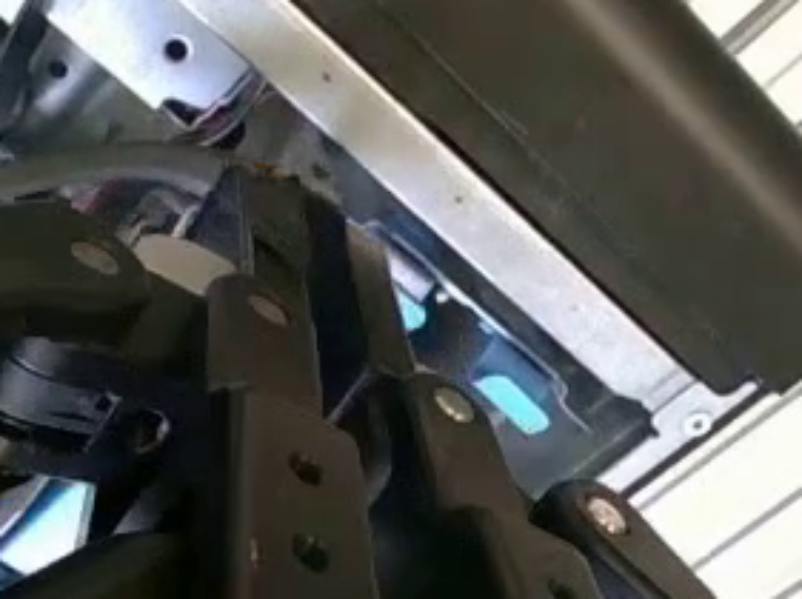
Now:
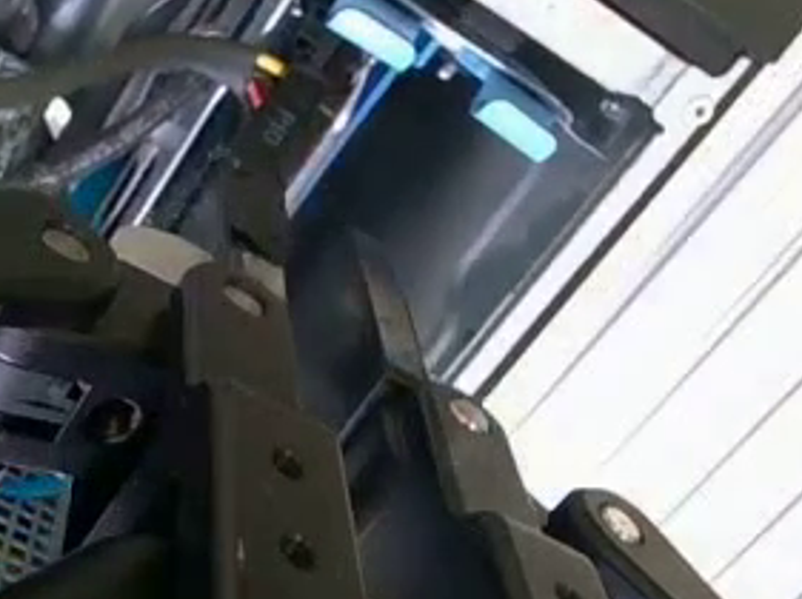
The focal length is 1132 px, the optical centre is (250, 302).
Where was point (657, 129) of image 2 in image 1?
[653, 433]
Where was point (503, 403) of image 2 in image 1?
hidden
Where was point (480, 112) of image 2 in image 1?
[478, 380]
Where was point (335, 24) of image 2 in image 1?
hidden
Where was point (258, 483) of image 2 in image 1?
on the gripper
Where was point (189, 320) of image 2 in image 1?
on the gripper
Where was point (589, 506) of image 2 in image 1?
on the gripper
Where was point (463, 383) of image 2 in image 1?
out of view
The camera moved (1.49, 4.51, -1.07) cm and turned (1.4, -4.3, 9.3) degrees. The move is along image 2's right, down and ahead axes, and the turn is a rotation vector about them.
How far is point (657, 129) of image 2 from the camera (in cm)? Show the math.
In image 1: (653, 433)
Lens distortion: small
Without the rotation = (653, 433) rotated by (-1.4, 4.3, -9.3) degrees = (771, 389)
Parallax in y = 389 - 129 = 260 px
Pixels from centre = 389 - 302 = 87 px
Depth = (focal length * move down - pixels from centre * move ahead) / parallax = (1132 * 4.51 - 87 * (-1.07)) / 260 = (5105.32 - (-93.09)) / 260 = 5198.41 / 260 = 20.0 cm
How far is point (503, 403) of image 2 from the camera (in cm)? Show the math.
In image 1: hidden, so can't triangulate
Depth by eye ≈ 42.1 cm
